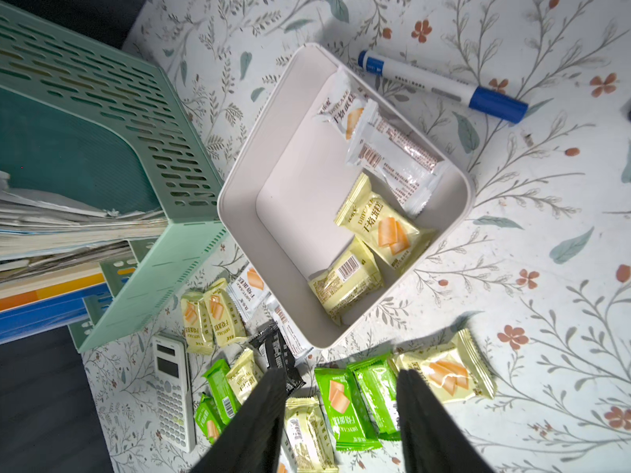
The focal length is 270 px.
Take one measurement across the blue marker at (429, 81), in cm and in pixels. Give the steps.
True size: about 14.3 cm
Edge pixels: (358, 57), (524, 114)
Size in the image = sqrt((524 - 358)^2 + (114 - 57)^2) = 176 px
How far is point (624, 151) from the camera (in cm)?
17.6
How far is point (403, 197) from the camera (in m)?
0.23
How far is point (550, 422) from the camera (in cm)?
20.8
